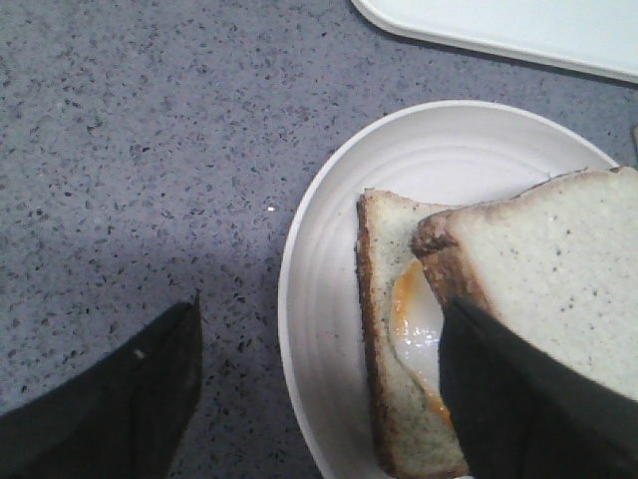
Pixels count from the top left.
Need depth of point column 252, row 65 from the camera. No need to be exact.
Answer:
About 9 inches from the camera.
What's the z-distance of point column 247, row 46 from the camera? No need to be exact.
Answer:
About 9 inches.
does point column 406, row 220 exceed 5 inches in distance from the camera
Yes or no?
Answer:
yes
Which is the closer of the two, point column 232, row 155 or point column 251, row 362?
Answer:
Going with point column 251, row 362.
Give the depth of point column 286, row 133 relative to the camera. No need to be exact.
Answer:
It's roughly 9 inches from the lens.
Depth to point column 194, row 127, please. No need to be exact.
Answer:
Around 8 inches.
